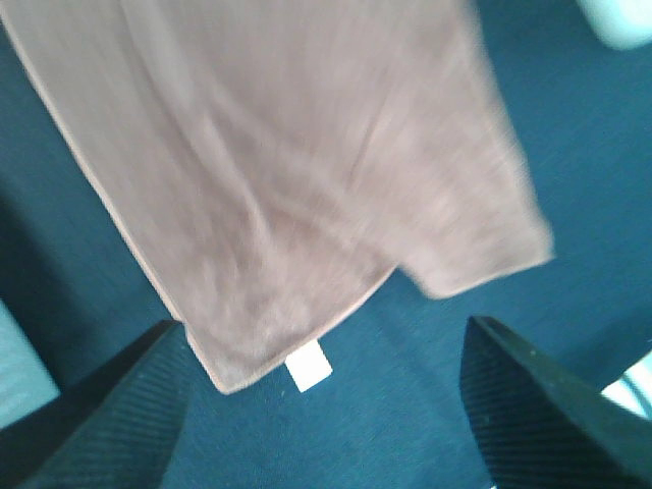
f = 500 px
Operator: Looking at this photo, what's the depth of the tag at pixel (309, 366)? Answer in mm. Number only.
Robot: 408
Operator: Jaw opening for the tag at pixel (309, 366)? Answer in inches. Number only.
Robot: 1.2
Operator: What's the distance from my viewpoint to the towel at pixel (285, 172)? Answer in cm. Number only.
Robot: 41.7
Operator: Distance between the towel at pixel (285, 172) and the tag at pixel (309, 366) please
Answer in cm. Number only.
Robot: 15.9
